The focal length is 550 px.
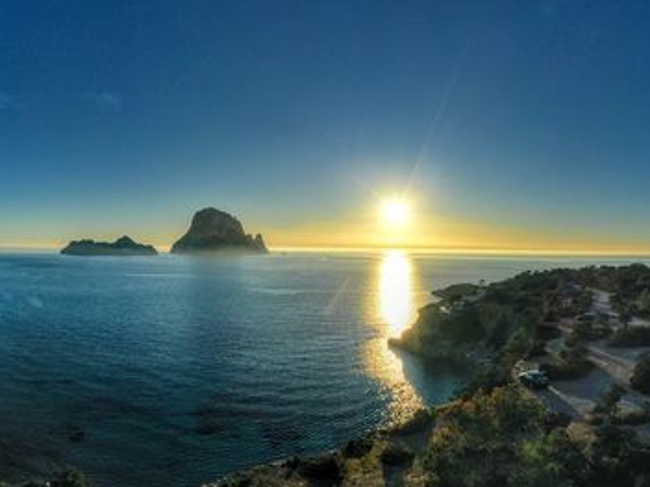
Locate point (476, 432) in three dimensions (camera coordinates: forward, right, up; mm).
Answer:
(22360, 5666, -7344)

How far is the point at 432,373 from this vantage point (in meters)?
59.3

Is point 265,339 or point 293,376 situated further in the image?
point 265,339

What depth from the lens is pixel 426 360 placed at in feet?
214

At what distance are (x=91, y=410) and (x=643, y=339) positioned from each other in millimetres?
49674

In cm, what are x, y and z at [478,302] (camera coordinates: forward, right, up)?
(7310, 1874, -760)

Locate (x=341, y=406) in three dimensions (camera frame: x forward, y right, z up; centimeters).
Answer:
(4584, 100, -1339)

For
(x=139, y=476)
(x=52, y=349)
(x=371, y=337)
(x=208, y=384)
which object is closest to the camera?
(x=139, y=476)

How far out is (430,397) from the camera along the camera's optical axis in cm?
5059

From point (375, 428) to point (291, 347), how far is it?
2637 centimetres

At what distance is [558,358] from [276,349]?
29358mm

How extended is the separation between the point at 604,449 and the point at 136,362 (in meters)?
44.7

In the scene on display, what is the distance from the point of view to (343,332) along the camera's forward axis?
261 ft

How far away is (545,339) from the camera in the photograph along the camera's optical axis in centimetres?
6190

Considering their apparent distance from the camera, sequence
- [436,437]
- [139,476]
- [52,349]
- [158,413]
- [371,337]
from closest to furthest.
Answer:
1. [436,437]
2. [139,476]
3. [158,413]
4. [52,349]
5. [371,337]

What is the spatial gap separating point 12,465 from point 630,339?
53353mm

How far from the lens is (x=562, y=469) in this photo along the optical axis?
22109 millimetres

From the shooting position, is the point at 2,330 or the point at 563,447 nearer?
the point at 563,447

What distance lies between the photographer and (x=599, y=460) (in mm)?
25739

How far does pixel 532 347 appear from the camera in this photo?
58.0 metres

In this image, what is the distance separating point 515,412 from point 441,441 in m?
3.14

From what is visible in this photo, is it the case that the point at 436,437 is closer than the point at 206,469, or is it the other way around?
the point at 436,437

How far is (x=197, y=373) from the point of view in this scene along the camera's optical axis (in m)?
53.5
